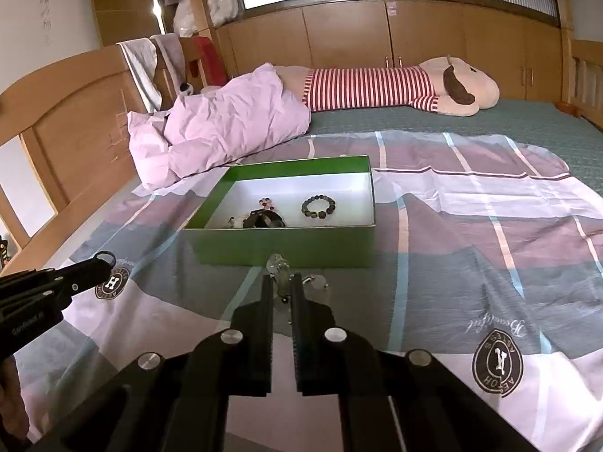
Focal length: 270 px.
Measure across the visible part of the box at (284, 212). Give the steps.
Real size ~ 30.1 cm
Edges: (193, 216), (374, 210)
Size in pixels = sqrt((374 - 193)**2 + (216 - 210)**2) = 181 px
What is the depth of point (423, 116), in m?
0.81
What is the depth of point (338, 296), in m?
0.33
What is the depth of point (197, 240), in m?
0.39
